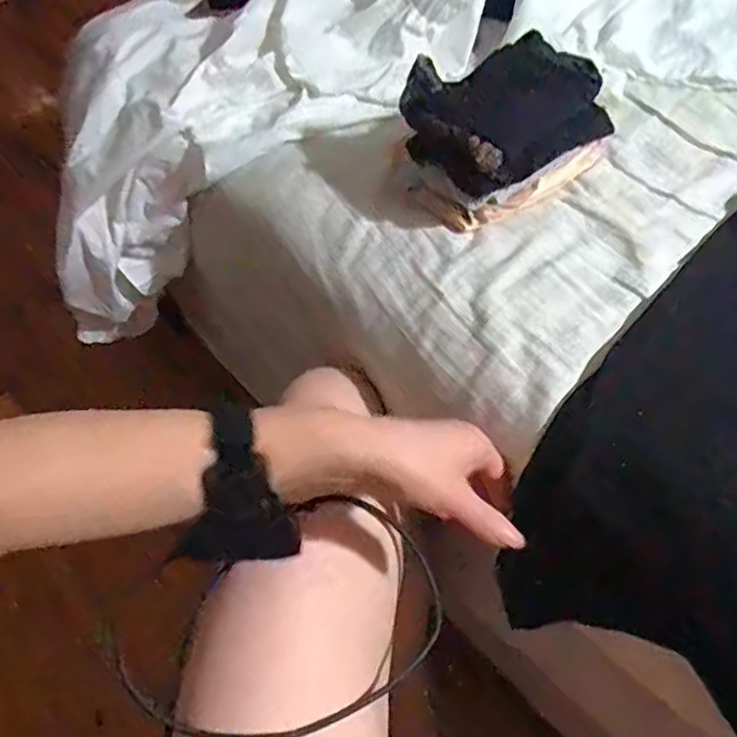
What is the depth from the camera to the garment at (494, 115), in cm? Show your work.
Edges: (408, 154), (605, 110)
True span across the line of sight ≈ 16.6 cm
Span in pixels = √((605 − 408)² + (154 − 110)²) = 202 px
Focal length ≈ 640 px
Depth = focal length × true span ÷ span in pixels = 640 × 16.6 ÷ 202 = 52.6 cm
